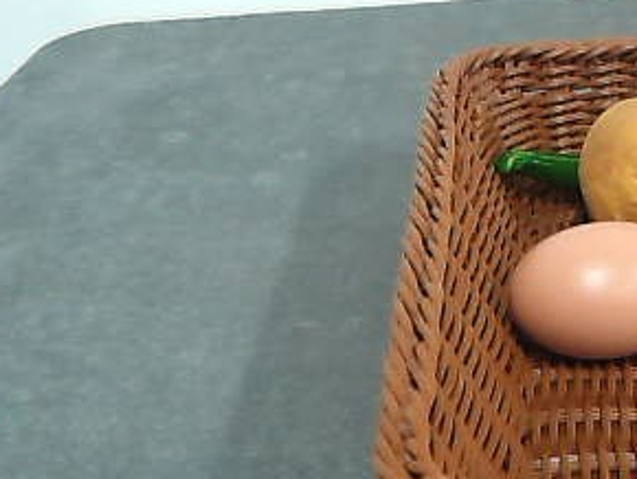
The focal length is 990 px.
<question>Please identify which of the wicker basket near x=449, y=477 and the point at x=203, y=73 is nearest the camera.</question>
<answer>The wicker basket near x=449, y=477</answer>
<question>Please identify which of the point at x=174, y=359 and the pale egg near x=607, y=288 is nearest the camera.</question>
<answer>The pale egg near x=607, y=288</answer>
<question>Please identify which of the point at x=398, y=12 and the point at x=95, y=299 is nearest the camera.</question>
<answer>The point at x=95, y=299</answer>
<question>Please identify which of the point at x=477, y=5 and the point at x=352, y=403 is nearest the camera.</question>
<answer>The point at x=352, y=403</answer>
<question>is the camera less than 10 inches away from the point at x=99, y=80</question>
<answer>No</answer>
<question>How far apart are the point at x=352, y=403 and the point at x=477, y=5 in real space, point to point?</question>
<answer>17.3 inches</answer>
